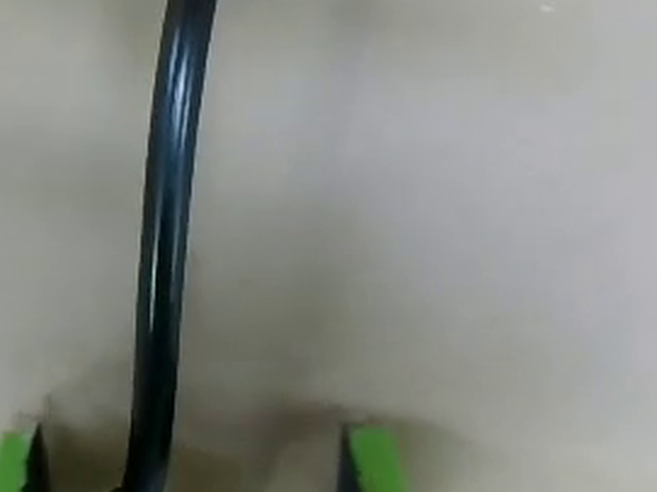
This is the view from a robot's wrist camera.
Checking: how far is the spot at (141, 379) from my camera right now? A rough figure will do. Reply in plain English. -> The estimated depth of the spot at (141, 379) from the camera is 13 centimeters.
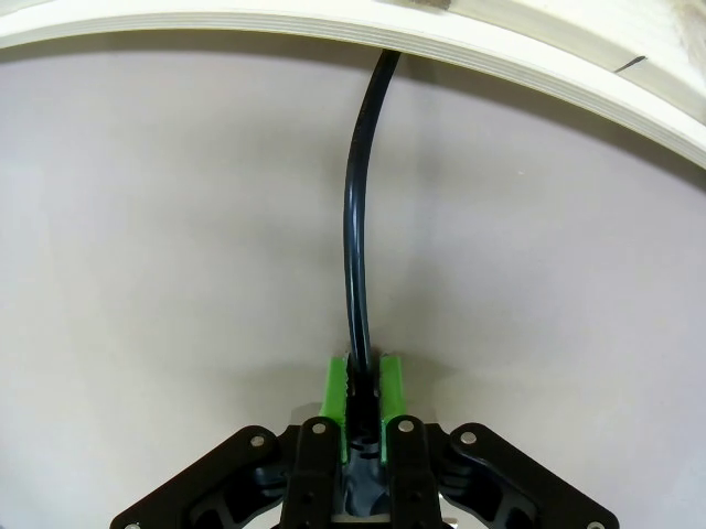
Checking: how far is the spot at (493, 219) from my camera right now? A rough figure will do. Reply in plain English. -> The estimated depth of the spot at (493, 219) from the camera is 15 centimeters.
